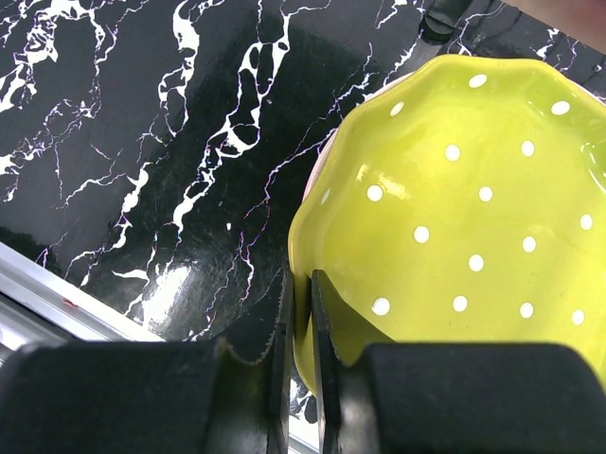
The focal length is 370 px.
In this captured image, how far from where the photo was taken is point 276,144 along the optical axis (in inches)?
9.24

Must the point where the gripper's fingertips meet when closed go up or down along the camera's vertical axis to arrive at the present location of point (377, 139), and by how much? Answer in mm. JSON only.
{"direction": "up", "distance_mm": 62}

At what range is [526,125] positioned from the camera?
0.185m

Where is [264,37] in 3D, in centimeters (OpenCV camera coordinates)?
(-2.7, -12.5, 23.8)

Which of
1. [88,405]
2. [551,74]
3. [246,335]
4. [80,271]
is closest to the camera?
[88,405]

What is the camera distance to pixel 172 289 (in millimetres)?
230

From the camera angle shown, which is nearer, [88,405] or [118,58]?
[88,405]

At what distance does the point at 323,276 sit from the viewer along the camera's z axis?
132mm

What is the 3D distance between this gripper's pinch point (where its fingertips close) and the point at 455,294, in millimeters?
77

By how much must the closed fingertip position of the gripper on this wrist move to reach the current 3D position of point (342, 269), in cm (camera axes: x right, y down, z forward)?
(1.7, -0.3, 1.0)

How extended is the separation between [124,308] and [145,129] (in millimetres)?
114

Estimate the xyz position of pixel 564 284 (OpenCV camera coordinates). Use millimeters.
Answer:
(129, 27, 183)

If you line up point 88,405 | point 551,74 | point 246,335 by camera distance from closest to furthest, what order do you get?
1. point 88,405
2. point 246,335
3. point 551,74

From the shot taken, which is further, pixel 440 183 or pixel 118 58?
pixel 118 58

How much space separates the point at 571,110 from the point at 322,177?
0.433ft

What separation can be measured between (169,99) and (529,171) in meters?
0.213

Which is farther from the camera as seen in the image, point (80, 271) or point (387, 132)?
point (80, 271)

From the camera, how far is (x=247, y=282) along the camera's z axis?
0.230 m

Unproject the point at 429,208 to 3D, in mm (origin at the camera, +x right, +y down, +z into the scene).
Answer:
(59, -11, 177)

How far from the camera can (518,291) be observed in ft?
0.589

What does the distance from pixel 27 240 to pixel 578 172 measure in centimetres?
32.0

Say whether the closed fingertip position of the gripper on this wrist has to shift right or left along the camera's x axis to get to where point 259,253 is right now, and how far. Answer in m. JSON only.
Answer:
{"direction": "left", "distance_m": 0.027}

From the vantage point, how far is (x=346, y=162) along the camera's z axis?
16.1 cm

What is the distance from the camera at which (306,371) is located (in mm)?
140

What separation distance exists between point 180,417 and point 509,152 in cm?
19.8

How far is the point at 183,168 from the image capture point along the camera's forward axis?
9.22 inches

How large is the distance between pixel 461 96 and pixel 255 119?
122 mm
